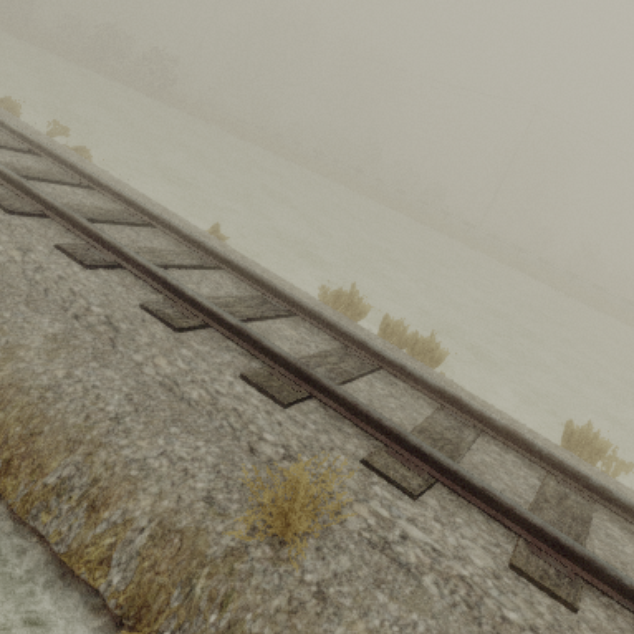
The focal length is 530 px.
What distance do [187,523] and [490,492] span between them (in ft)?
7.84

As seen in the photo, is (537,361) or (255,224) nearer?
(537,361)

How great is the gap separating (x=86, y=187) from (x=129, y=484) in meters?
6.49

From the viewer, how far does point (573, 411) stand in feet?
39.9

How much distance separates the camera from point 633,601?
3782mm

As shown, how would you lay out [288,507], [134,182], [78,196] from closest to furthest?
[288,507] → [78,196] → [134,182]

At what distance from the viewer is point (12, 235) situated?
633 centimetres

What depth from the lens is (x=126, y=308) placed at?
18.5 feet

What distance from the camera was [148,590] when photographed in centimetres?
344

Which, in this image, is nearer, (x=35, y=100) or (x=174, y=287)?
(x=174, y=287)

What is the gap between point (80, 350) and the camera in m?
4.94

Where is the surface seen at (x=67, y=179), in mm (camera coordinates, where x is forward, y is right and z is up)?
(8868, -3726, 2116)

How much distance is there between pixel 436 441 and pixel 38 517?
130 inches

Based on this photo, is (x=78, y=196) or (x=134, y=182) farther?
(x=134, y=182)

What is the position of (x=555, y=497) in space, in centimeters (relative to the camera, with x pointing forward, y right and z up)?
(498, 239, -180)

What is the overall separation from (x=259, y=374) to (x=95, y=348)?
1418mm

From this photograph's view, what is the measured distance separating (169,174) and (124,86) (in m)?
23.0

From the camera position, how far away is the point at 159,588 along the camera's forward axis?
135 inches

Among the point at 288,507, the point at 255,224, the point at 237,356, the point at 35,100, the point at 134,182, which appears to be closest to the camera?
the point at 288,507

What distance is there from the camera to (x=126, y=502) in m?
3.74

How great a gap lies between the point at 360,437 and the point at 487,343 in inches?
438
